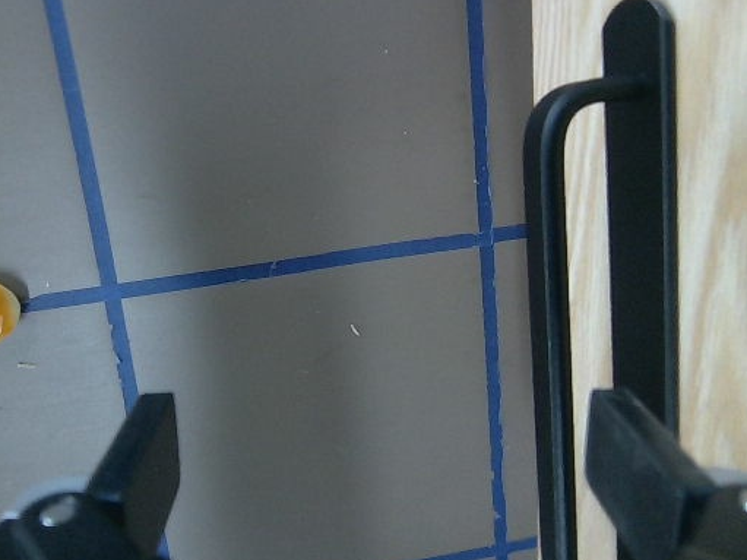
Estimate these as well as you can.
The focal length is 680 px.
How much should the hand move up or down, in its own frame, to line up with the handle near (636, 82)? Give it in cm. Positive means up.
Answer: 7.5
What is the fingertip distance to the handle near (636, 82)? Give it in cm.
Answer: 12.7
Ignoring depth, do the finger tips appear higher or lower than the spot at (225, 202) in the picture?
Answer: lower
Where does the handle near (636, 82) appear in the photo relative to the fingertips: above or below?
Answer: above
